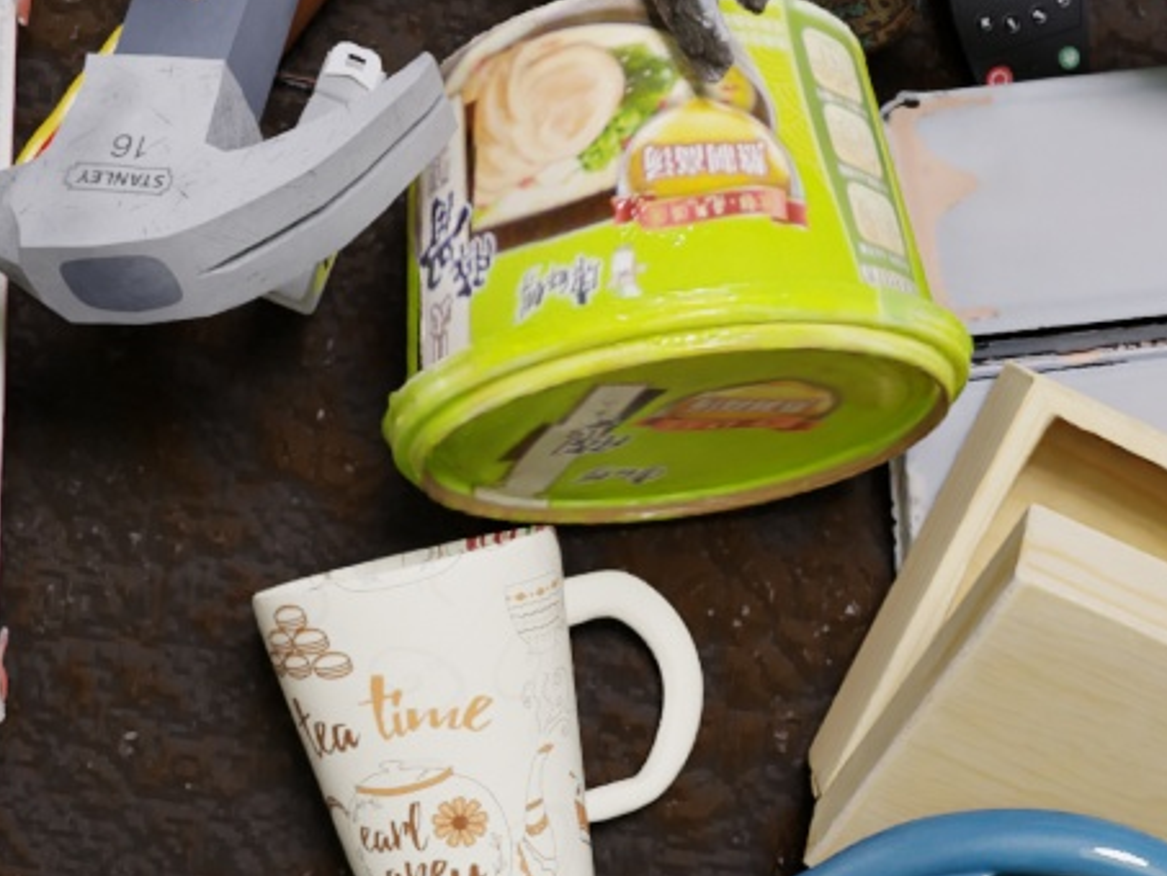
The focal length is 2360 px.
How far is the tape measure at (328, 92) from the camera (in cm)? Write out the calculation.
Edge pixels: (358, 44), (287, 309)
True size ≈ 7.3 cm
Apparent size = √((358 - 287)² + (309 - 44)²) = 274 px
Depth = focal length · true size / apparent size = 2360 · 7.3 / 274 = 62.9 cm
